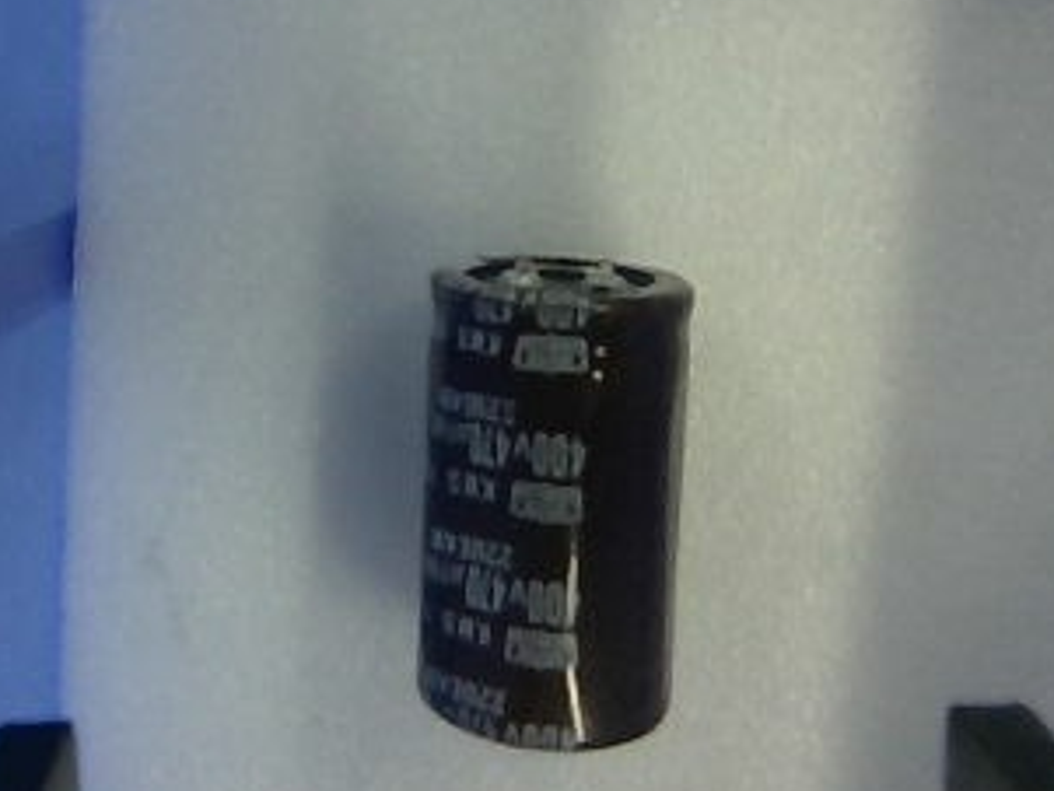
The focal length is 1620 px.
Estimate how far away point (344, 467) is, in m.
0.209
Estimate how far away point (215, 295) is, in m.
0.208
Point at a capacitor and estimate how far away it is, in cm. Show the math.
Location: (558, 351)
Edges: (424, 498), (676, 506)
Size in the image = √((676 − 424)² + (506 − 498)²) = 252 px
True size ≈ 2.9 cm
Depth = focal length × true size ÷ size in the image = 1620 × 2.9 ÷ 252 = 18.6 cm
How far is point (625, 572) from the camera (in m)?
0.179
